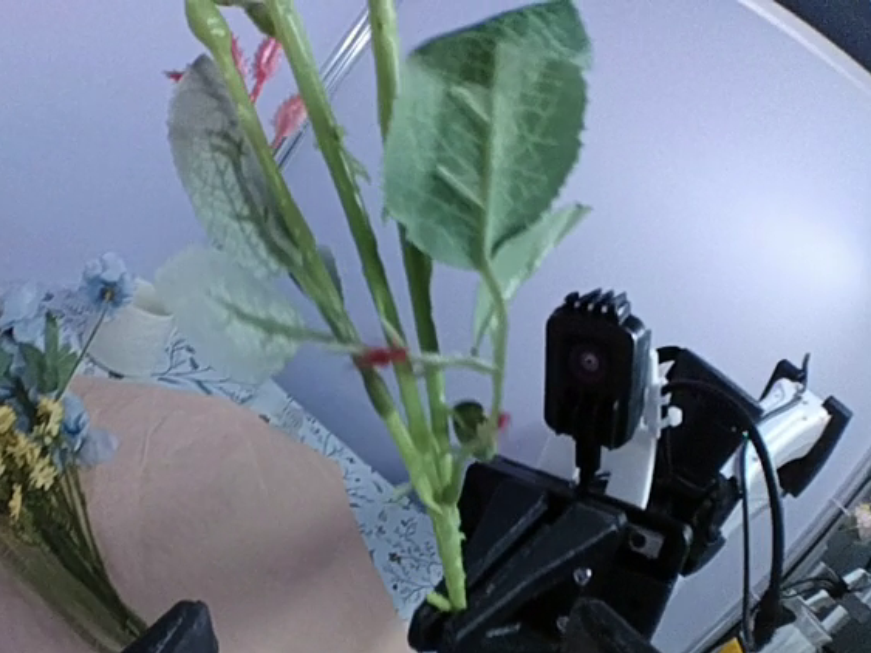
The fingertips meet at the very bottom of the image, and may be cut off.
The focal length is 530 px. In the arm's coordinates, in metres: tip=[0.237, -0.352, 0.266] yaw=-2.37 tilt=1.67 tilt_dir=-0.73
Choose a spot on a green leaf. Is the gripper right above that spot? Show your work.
Green leaf: pixel (483, 143)
Where the gripper would land: below the image
Offset right in the image: about -0.036 m
Offset up in the image: about 0.024 m
Image right, in the arm's axes = (cos(yaw), sin(yaw)) = (cos(-2.37), sin(-2.37)) = (-0.717, -0.697)
Image up, in the arm's axes = (-sin(yaw), cos(yaw)) = (0.697, -0.717)
Move = offset right * image right + offset up * image up = -0.036 * (-0.717, -0.697) + 0.024 * (0.697, -0.717) = (0.043, 0.008) m
Target = tip + move = (0.237, -0.352) + (0.043, 0.008) = (0.280, -0.344) m
Length of the move = sqrt(0.043^2 + 0.008^2) = 0.044 m
Lined up (within 0.02 m)? 0.044 >= 0.02, so no
